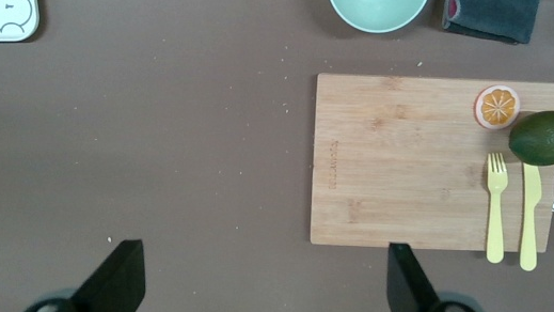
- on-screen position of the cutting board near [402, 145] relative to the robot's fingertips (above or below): above
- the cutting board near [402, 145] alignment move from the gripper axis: 15 cm right, 4 cm down
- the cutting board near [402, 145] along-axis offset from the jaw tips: 37 cm
